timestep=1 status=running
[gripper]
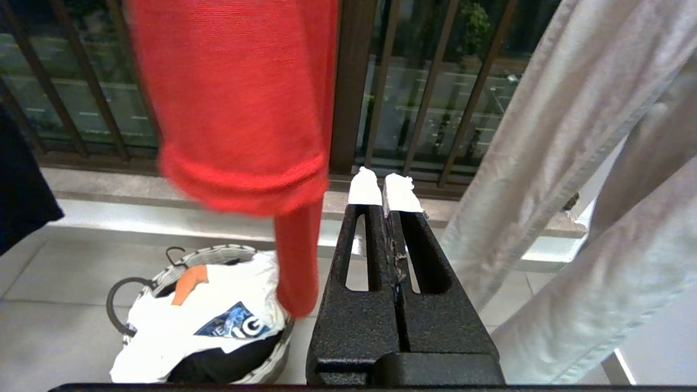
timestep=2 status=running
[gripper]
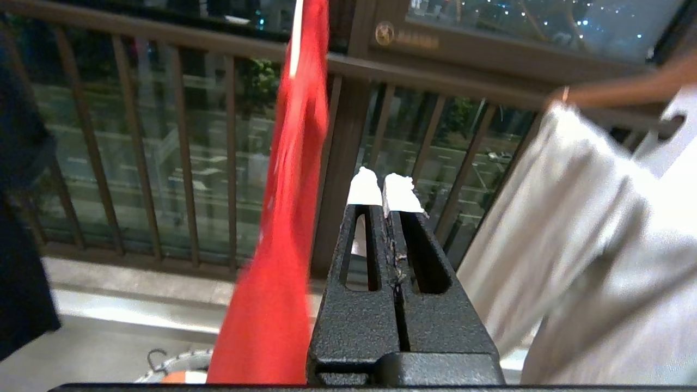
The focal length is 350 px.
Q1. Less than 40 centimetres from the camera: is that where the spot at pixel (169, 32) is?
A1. no

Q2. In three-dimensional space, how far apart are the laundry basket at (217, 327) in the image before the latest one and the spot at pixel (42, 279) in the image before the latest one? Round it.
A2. It's about 91 centimetres.

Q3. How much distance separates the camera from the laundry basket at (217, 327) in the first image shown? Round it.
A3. The laundry basket at (217, 327) in the first image shown sits about 78 centimetres away.

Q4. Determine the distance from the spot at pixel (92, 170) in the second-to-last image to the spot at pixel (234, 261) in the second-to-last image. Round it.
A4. ~71 centimetres

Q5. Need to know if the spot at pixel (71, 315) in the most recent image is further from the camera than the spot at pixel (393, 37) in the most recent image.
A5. yes

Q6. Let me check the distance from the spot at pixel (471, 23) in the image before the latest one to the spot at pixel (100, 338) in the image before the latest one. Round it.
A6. Close to 140 centimetres.

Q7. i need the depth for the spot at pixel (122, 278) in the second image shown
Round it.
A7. Looks like 124 centimetres.

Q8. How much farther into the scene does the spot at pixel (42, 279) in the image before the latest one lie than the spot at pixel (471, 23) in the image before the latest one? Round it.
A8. 36 centimetres.

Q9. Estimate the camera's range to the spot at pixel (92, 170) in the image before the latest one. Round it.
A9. It's roughly 122 centimetres from the lens.

